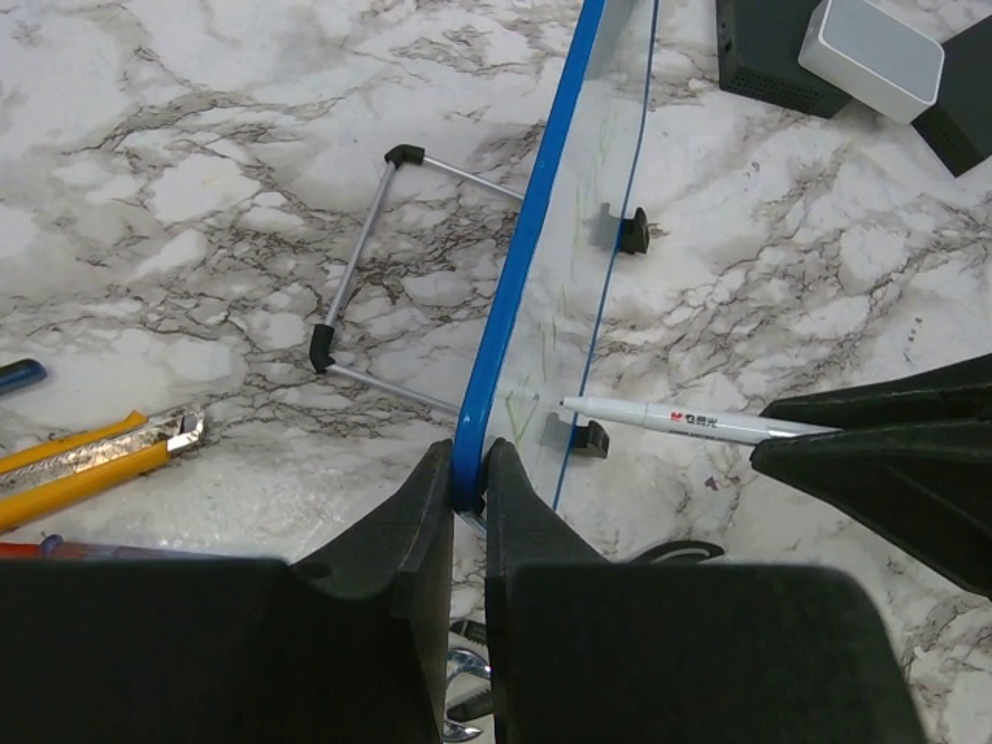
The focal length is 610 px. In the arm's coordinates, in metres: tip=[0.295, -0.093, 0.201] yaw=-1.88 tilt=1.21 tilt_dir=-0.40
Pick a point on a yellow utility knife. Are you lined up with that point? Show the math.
Yellow utility knife: at (50, 476)
Going straight down, the gripper lands at: (473, 456)
Gap right in the image ≈ -0.167 m
Gap up in the image ≈ 0.018 m (as if seen from straight overhead; perspective puts the point's pixel below the landing spot)
Image right, in the arm's axes = (cos(yaw), sin(yaw)) = (cos(-1.88), sin(-1.88)) = (-0.304, -0.953)
Image up, in the arm's axes = (-sin(yaw), cos(yaw)) = (0.953, -0.304)
Move = gap right × image right + gap up × image up = -0.167 × (-0.304, -0.953) + 0.018 × (0.953, -0.304) = (0.068, 0.154) m
New position = tip + move = (0.295, -0.093) + (0.068, 0.154) = (0.363, 0.061) m
Distance to move = √(0.068² + 0.154²) = 0.168 m
Lined up (within 0.02 m)? 0.168 ≥ 0.02, so no
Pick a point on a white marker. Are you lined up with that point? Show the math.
White marker: at (724, 427)
Going straight down, the gripper lands at: (473, 456)
Gap right in the image ≈ 0.089 m
Gap up in the image ≈ 0.019 m
Image right, in the arm's axes = (cos(yaw), sin(yaw)) = (cos(-1.88), sin(-1.88)) = (-0.304, -0.953)
Image up, in the arm's axes = (-sin(yaw), cos(yaw)) = (0.953, -0.304)
Move = gap right × image right + gap up × image up = 0.089 × (-0.304, -0.953) + 0.019 × (0.953, -0.304) = (-0.009, -0.091) m
New position = tip + move = (0.295, -0.093) + (-0.009, -0.091) = (0.286, -0.184) m
Distance to move = √((-0.009)² + (-0.091)²) = 0.091 m
Lined up (within 0.02 m)? 0.091 ≥ 0.02, so no
